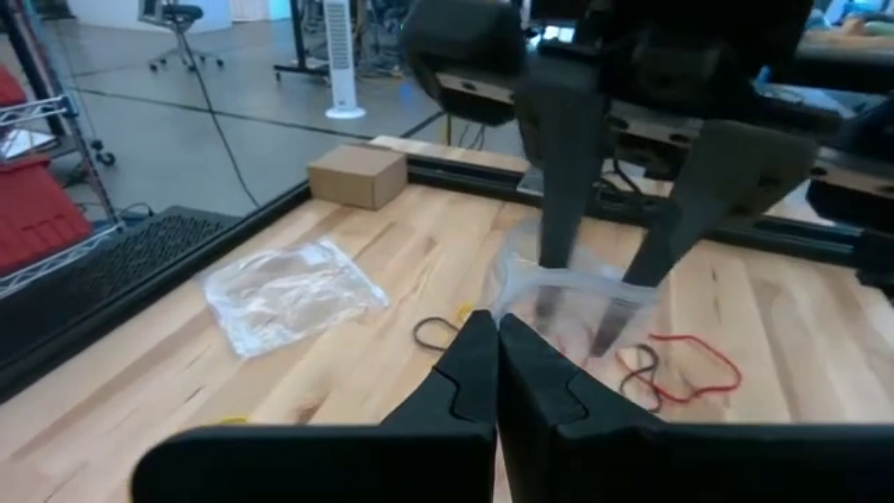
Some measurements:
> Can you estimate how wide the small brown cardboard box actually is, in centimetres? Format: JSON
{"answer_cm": 14.1}
